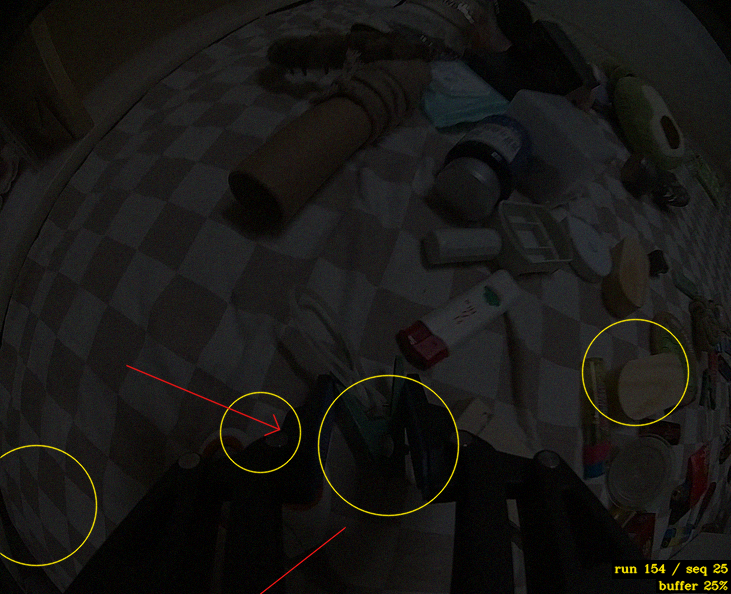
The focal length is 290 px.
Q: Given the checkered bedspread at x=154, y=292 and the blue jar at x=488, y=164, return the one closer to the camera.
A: The checkered bedspread.
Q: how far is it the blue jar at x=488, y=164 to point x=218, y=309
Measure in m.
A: 0.175 m.
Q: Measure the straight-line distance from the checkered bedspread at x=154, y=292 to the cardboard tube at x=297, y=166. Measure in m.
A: 0.103 m.
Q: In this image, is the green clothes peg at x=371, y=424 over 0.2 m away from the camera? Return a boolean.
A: False
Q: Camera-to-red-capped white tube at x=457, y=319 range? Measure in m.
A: 0.148 m.
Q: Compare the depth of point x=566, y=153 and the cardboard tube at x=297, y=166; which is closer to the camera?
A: The cardboard tube at x=297, y=166.
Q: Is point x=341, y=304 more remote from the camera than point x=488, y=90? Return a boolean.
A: False
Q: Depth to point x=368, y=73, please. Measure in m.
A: 0.161 m.
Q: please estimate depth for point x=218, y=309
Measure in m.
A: 0.134 m.
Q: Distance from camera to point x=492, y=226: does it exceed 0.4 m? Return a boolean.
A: False
